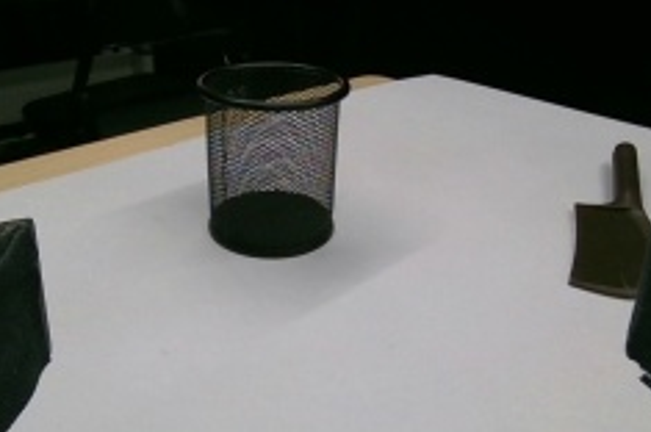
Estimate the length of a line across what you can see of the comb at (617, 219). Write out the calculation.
Actual span ~ 4.8 cm
Edge pixels: (574, 216), (648, 222)
Span in pixels = sqrt((648 - 574)**2 + (222 - 216)**2) = 74 px
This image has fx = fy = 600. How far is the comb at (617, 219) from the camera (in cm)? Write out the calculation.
Depth = focal length * actual span / span in pixels = 600 * 4.8 / 74 = 38.9 cm
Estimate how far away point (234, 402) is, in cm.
26.8
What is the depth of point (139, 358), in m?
0.291
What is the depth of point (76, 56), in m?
1.839
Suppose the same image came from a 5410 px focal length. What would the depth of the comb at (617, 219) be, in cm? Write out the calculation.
Depth = focal length * actual span / span in pixels = 5410 * 4.8 / 74 = 350.9 cm
